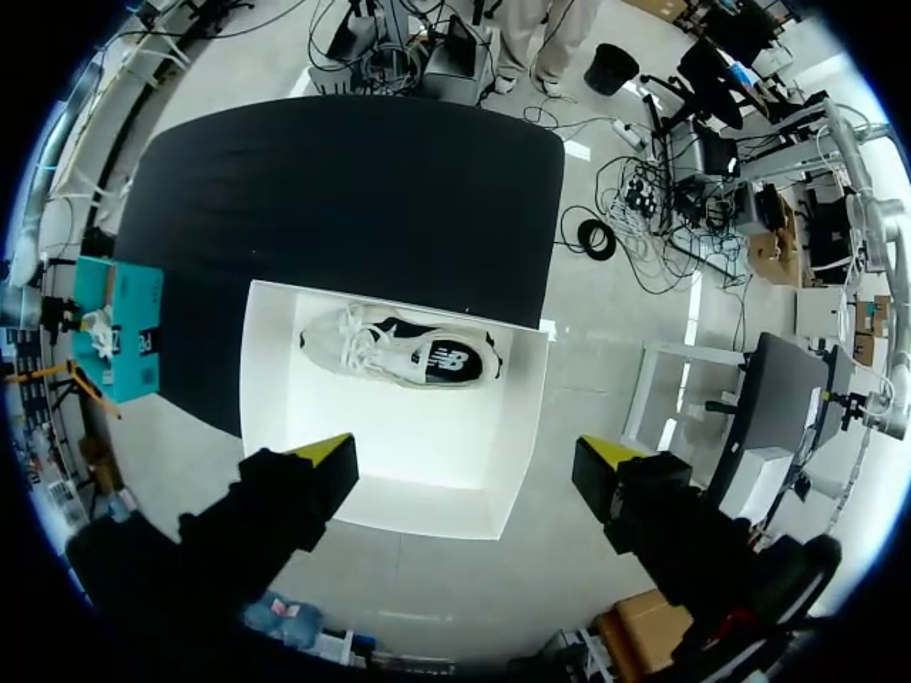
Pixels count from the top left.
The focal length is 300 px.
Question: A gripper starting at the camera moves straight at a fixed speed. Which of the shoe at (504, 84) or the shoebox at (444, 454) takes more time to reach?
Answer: the shoe

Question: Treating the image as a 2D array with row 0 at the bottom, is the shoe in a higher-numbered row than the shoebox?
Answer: yes

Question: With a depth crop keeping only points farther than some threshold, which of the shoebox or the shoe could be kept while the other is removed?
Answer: the shoe

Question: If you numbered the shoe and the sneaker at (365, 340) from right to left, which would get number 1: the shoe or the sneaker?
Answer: the shoe

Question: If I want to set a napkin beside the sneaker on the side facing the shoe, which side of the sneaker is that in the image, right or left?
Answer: right

